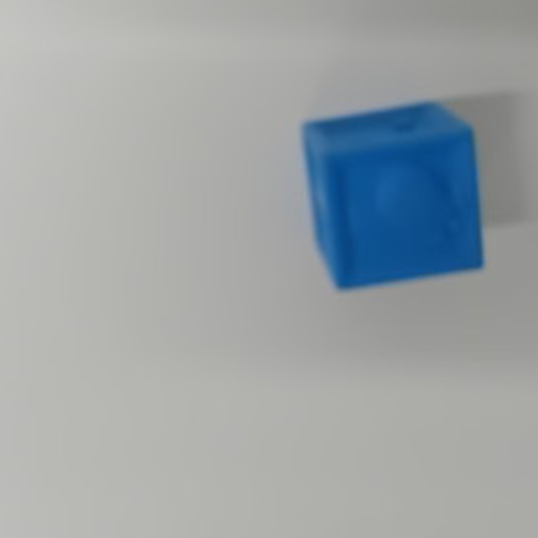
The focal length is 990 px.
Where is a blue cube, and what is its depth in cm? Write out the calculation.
Pixel: (394, 175)
Edges: (314, 206), (476, 182)
Apparent span = √((476 - 314)² + (206 - 182)²) = 164 px
True span ≈ 5.9 cm
Distance = focal length × true span / apparent span = 990 × 5.9 / 164 = 35.6 cm
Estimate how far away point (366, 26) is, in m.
0.386
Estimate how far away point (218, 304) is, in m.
0.416
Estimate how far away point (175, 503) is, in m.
0.442
